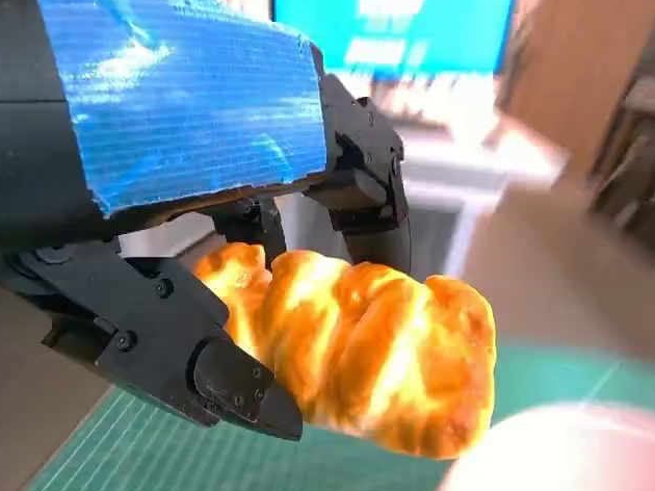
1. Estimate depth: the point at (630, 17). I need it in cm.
241.7 cm
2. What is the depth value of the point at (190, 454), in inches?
9.9 in
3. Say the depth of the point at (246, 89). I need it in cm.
6.9 cm
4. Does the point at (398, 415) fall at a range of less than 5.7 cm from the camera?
no
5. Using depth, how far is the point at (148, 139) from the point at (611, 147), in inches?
124.9 in
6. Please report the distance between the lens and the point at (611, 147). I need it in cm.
257.8 cm
